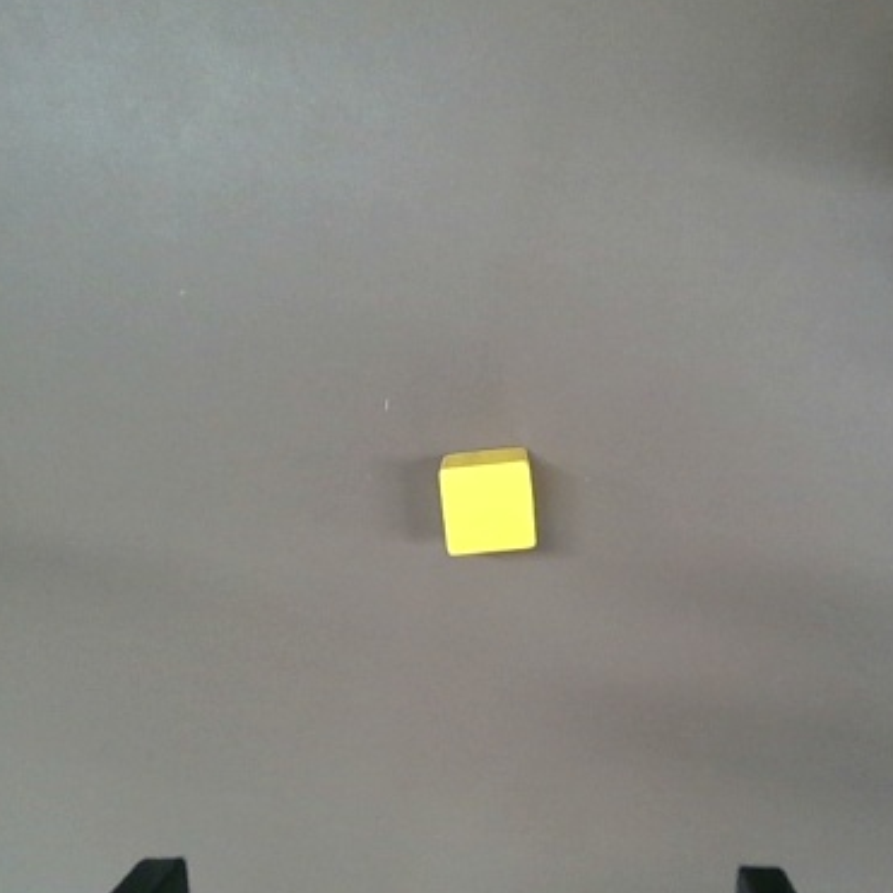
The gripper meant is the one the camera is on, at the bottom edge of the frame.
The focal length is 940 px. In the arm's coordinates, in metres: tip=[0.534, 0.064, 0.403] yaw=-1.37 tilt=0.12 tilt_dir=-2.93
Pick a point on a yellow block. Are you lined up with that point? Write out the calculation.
Yellow block: pixel (487, 485)
Where the gripper would land: (506, 507)
Error right in the image ≈ -0.010 m
Error up in the image ≈ 0.012 m
Image right, in the arm's axes = (cos(yaw), sin(yaw)) = (cos(-1.37), sin(-1.37)) = (0.199, -0.980)
Image up, in the arm's axes = (-sin(yaw), cos(yaw)) = (0.980, 0.199)
Move = error right · image right + error up · image up = -0.010 · (0.199, -0.980) + 0.012 · (0.980, 0.199) = (0.010, 0.012) m
New position = tip + move = (0.534, 0.064) + (0.010, 0.012) = (0.544, 0.076) m
Length of the move = √(0.010² + 0.012²) = 0.016 m
Lined up (within 0.02 m)? 0.016 < 0.02, so yes
